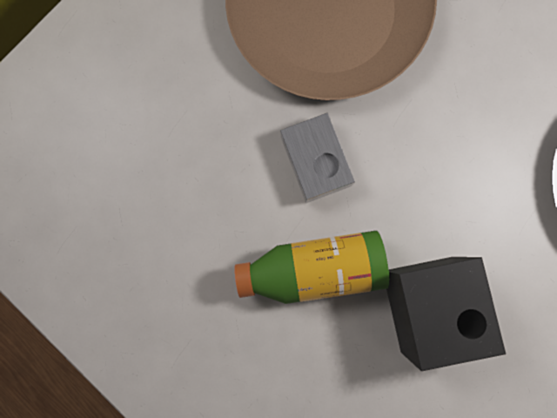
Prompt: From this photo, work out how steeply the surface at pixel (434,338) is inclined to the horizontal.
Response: Approx. 0°.

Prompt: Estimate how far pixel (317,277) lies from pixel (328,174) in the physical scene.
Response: Approx. 4 inches.

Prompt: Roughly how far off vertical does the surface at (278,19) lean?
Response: Approx. 90°.

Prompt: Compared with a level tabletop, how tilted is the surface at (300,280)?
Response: Approx. 15°.

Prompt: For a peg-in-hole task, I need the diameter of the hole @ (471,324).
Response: Approx. 1 inch.

